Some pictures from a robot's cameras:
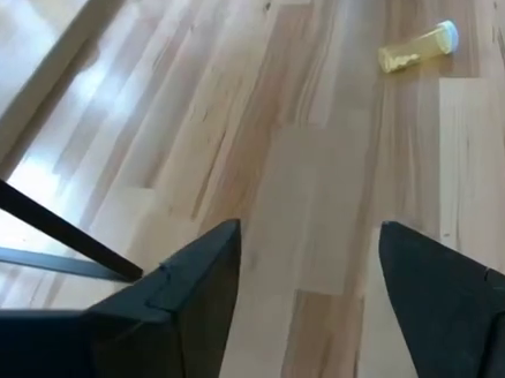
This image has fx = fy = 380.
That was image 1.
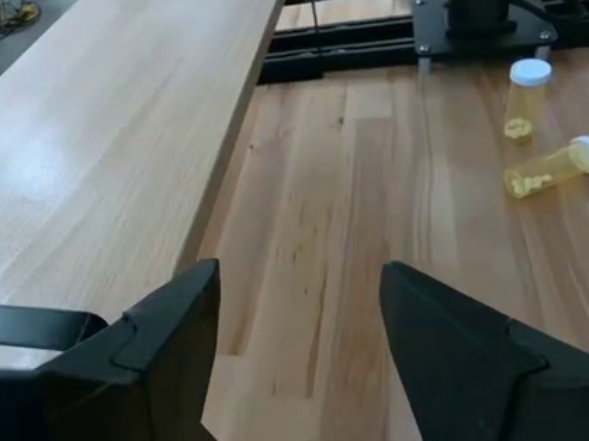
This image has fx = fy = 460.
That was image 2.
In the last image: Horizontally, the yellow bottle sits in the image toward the right.
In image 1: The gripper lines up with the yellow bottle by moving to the right.
